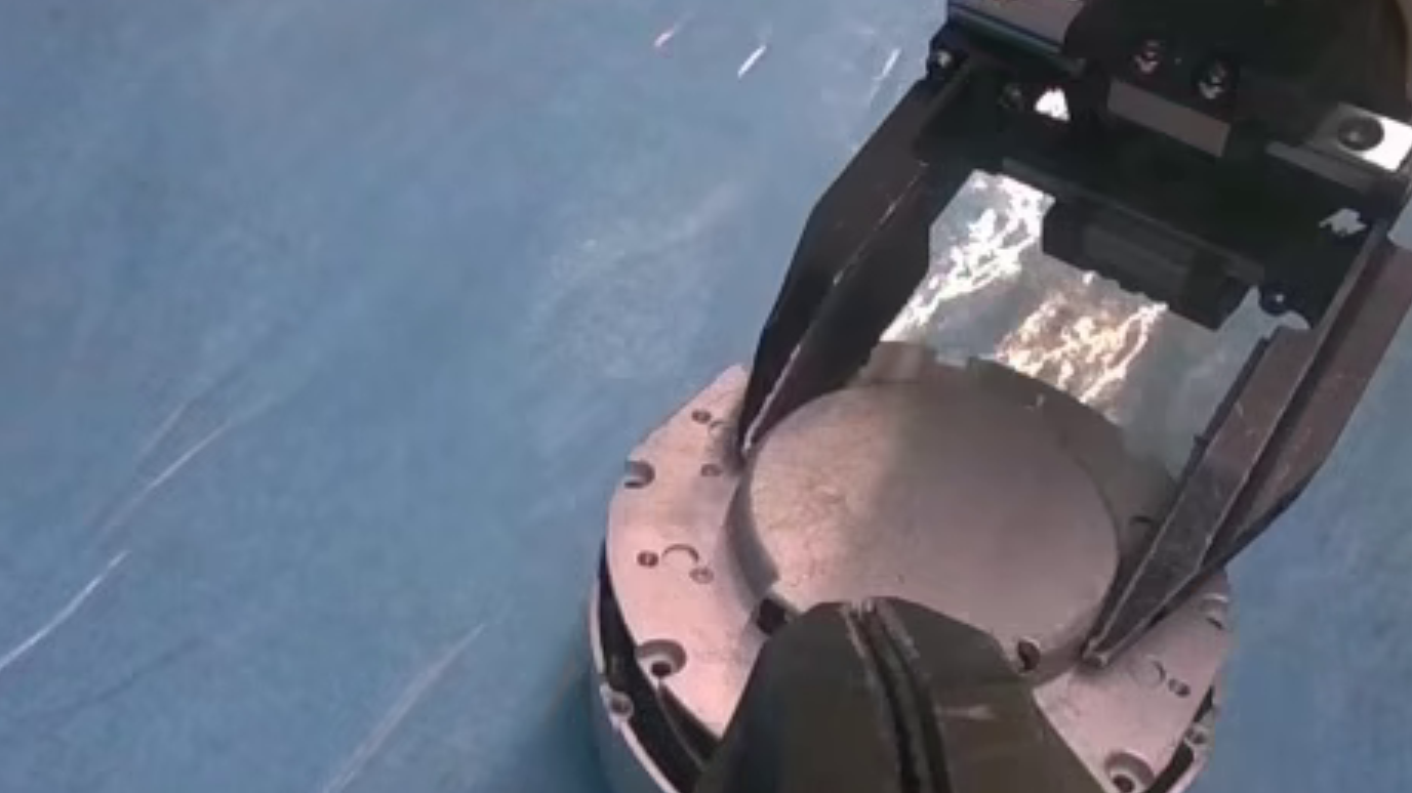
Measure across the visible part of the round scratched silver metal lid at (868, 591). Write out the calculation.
Real size ~ 7.3 cm
Edges: (596, 603), (1112, 581)
Apparent size = sqrt((1112 - 596)**2 + (603 - 581)**2) = 516 px
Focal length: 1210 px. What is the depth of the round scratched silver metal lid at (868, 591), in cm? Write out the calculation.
Distance = focal length * real size / apparent size = 1210 * 7.3 / 516 = 17.1 cm
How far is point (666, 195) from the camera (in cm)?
29.3
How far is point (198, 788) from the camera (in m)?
0.181
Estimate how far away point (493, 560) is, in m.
0.216
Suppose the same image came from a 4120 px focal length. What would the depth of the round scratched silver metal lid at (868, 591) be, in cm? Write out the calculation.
Distance = focal length * real size / apparent size = 4120 * 7.3 / 516 = 58.3 cm
